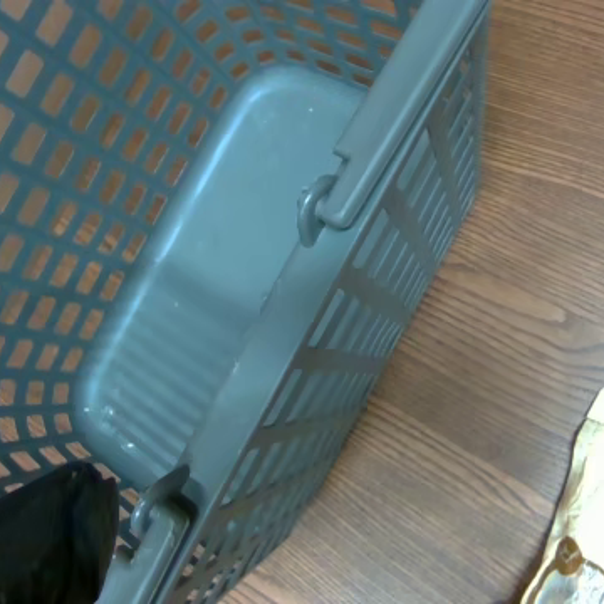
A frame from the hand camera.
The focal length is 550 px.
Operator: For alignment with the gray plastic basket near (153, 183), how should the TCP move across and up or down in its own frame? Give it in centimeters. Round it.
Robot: left: 17, down: 3
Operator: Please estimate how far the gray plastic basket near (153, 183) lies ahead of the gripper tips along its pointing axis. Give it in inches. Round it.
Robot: 14
